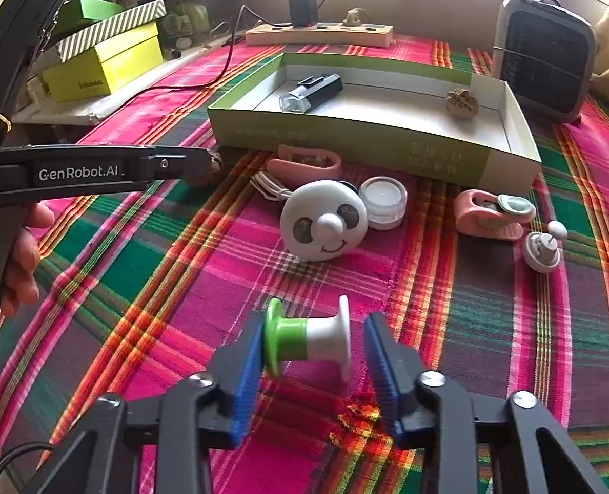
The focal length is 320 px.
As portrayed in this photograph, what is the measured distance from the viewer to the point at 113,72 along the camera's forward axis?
40.5cm

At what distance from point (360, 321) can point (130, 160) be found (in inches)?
4.79

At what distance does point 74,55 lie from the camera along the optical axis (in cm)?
32.5

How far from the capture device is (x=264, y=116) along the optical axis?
0.207 meters

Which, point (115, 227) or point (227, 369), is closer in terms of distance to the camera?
point (227, 369)

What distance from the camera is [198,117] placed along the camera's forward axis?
293 millimetres

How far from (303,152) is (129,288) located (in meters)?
0.139

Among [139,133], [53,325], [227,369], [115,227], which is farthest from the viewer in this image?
[139,133]

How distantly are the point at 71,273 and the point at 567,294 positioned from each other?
31.6cm

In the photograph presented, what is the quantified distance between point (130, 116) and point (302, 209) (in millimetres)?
311

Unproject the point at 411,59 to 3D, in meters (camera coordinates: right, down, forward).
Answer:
(0.152, -0.268, 0.373)

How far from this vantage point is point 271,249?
6.84 inches

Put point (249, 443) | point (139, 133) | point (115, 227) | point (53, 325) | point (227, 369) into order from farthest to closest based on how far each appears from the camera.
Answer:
point (139, 133), point (115, 227), point (53, 325), point (249, 443), point (227, 369)

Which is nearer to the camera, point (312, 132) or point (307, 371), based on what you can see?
point (307, 371)

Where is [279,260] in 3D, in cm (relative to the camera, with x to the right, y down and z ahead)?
(-1.3, 0.7, 16.8)

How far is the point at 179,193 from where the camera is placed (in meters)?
0.215

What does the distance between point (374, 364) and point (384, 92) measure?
27.7 cm

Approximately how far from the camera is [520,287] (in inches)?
5.55

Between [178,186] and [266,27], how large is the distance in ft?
1.465

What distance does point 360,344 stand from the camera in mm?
135

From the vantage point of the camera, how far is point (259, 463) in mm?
104

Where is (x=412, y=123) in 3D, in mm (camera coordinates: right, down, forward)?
(92, -106, 245)
